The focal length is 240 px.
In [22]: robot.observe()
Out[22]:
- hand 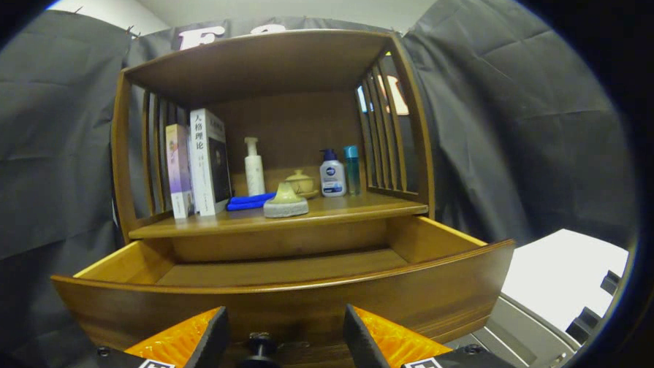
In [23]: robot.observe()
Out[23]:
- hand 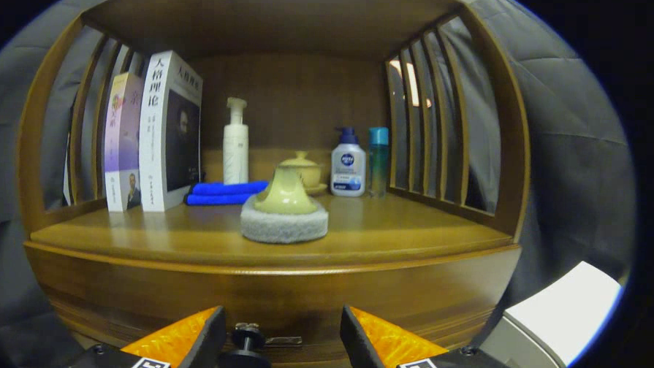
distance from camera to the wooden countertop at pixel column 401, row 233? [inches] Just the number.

8

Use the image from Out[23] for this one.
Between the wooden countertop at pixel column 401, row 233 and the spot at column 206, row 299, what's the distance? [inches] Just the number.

7

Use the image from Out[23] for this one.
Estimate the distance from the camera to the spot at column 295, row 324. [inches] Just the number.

5

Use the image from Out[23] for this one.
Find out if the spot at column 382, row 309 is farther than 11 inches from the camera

No.

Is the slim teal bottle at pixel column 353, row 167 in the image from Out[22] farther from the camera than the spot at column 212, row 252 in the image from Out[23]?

Yes.

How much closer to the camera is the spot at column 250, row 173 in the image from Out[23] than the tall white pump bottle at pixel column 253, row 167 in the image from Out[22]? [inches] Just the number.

4

